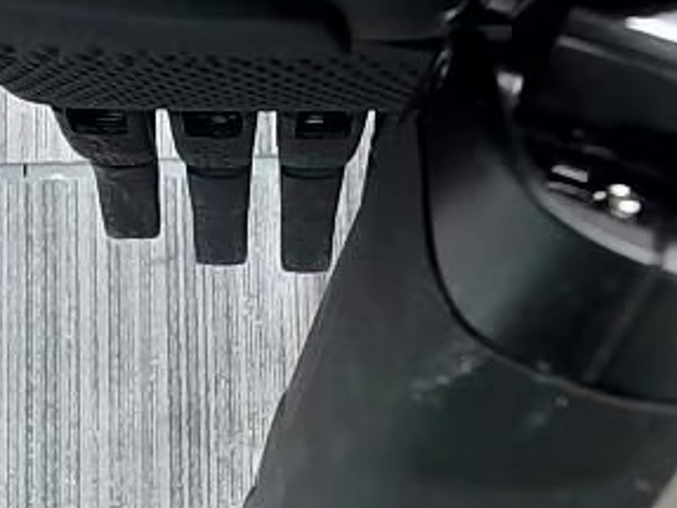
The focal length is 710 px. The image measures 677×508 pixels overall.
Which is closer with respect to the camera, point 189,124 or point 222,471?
point 189,124

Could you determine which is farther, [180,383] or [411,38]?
[180,383]

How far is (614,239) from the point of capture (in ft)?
0.199

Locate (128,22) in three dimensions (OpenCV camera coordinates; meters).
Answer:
(-0.018, -0.020, 0.060)

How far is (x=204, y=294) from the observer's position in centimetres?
58.3

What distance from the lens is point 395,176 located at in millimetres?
74

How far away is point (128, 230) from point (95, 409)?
0.459 meters

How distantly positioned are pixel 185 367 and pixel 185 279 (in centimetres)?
7.1

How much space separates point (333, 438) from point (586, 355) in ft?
0.109

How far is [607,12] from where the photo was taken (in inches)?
2.41

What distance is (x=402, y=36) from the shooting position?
0.064m

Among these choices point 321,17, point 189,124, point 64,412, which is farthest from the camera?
point 64,412

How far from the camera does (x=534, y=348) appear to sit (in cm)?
6.7

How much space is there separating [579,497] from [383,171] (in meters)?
0.040

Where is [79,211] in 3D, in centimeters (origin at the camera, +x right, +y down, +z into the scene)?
(-22.0, -3.6, 58.4)

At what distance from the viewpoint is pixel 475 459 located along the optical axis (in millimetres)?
77

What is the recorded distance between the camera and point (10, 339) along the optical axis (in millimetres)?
572

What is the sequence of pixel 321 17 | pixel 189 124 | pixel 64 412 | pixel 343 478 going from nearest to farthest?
pixel 321 17 → pixel 343 478 → pixel 189 124 → pixel 64 412

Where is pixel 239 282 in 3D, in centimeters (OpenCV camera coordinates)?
(-8.4, 2.3, 58.5)

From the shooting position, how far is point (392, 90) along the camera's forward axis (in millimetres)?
80

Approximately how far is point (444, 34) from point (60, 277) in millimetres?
569

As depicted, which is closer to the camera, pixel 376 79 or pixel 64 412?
pixel 376 79
